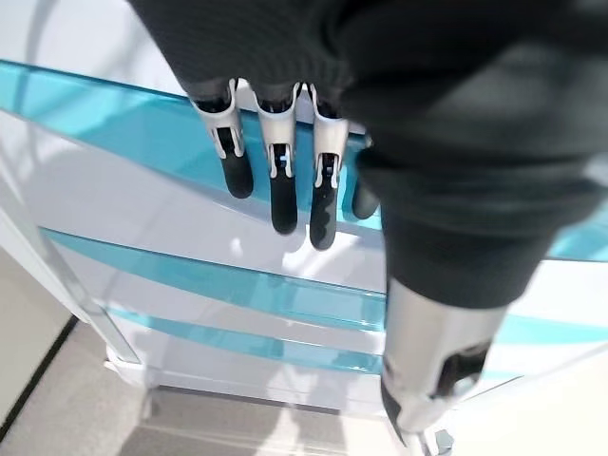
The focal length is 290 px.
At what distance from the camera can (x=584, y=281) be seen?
0.181 metres

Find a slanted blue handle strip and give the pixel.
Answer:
[142, 132]

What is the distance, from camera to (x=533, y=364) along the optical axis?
0.894ft
